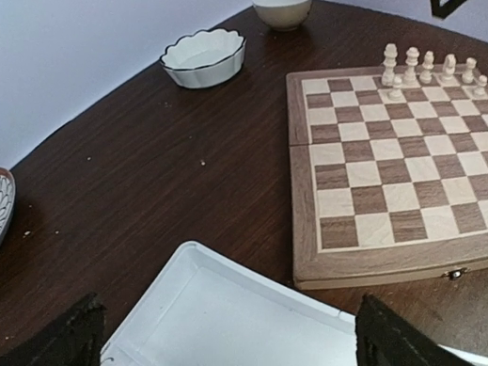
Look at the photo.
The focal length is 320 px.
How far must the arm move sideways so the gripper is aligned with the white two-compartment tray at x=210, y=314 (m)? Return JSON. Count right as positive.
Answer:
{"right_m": -0.017}
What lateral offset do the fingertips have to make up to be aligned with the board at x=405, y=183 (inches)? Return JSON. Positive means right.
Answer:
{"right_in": 6.3}
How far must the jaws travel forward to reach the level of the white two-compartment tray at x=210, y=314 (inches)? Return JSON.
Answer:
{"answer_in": 3.9}
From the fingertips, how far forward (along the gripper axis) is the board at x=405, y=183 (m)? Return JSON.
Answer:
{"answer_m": 0.163}
